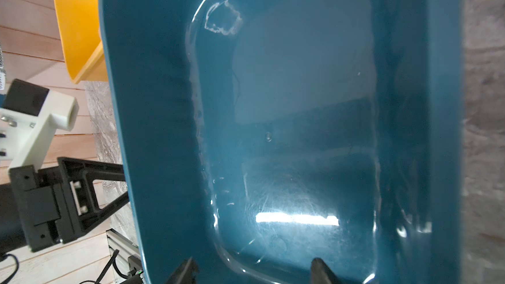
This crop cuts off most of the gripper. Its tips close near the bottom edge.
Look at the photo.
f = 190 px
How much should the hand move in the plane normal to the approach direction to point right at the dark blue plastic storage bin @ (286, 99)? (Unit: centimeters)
Right 2.1 cm, up 6.4 cm
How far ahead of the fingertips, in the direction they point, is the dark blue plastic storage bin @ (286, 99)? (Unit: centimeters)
About 7.6 cm
